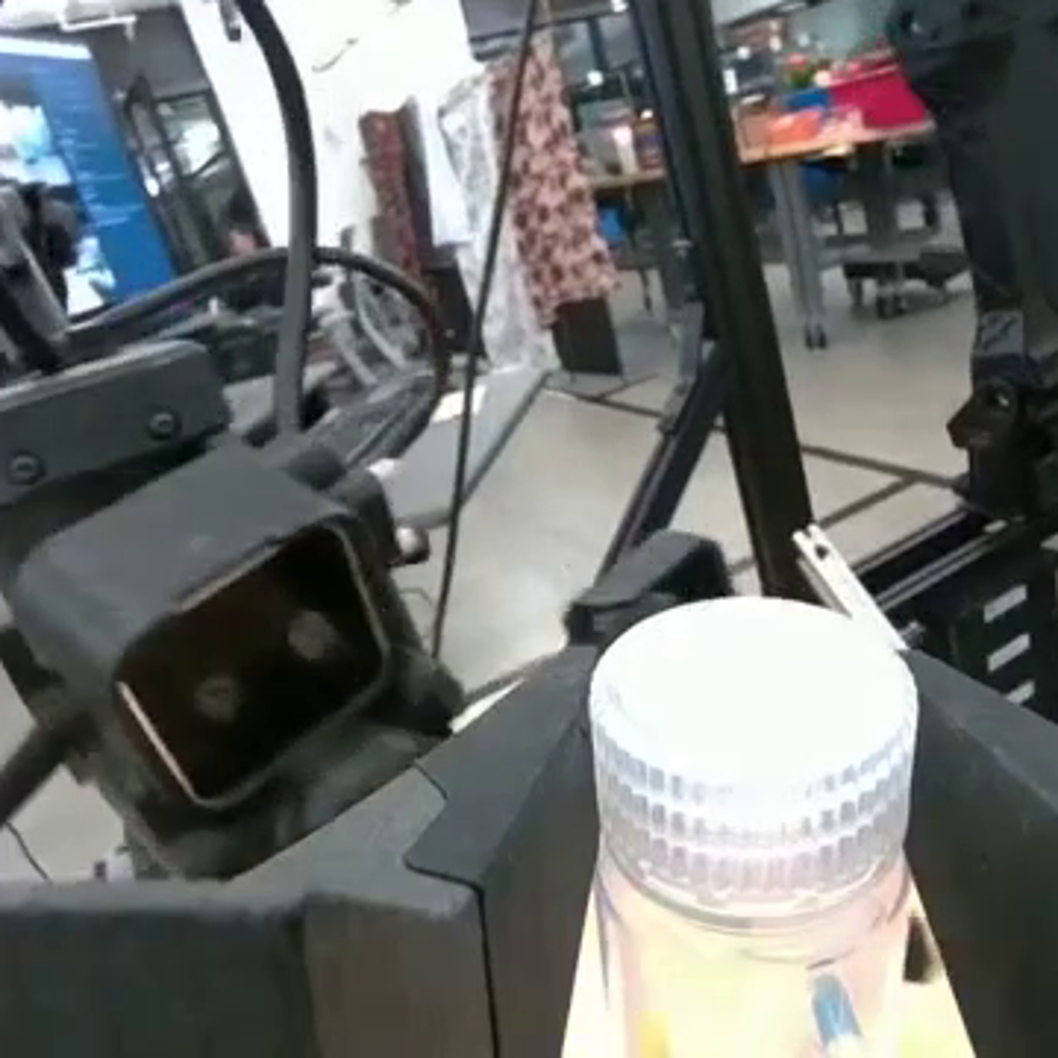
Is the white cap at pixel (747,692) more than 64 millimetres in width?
no
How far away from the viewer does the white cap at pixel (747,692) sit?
The depth is 93 millimetres.
